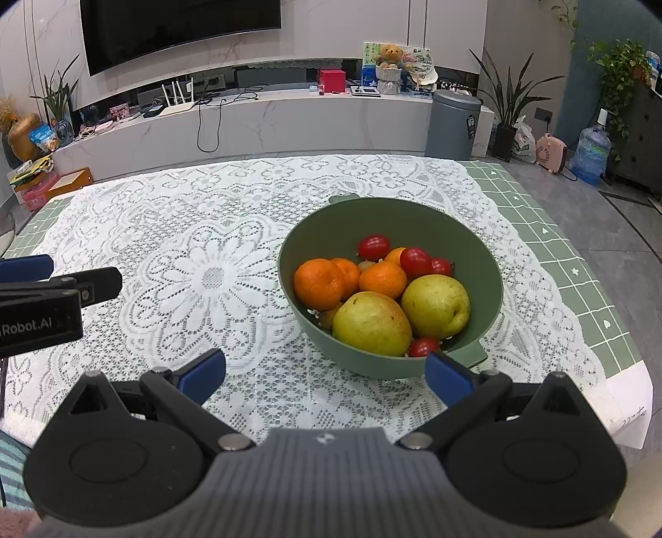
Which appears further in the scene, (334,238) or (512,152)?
(512,152)

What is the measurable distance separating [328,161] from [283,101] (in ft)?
3.460

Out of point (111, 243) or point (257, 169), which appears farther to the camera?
point (257, 169)

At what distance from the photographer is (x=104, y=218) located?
1.521ft

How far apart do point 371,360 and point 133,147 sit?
6.096 feet

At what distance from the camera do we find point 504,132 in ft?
4.912

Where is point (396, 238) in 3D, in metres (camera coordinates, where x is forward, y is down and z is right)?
(0.336, -0.044, 0.077)

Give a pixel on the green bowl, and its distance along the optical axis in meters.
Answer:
[488, 289], 0.250 meters

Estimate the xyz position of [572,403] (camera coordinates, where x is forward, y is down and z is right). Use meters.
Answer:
(0.061, 0.035, 0.069)

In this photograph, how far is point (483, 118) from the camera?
4.610ft

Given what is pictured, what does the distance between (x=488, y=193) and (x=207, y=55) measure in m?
1.670

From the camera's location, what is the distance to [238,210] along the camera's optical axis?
454 mm

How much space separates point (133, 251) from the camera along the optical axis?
39.3 centimetres

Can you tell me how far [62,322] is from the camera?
8.4 centimetres

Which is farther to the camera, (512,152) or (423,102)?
(512,152)

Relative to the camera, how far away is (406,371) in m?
0.208

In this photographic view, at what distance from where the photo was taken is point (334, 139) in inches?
60.09

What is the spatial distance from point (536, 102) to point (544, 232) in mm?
1956
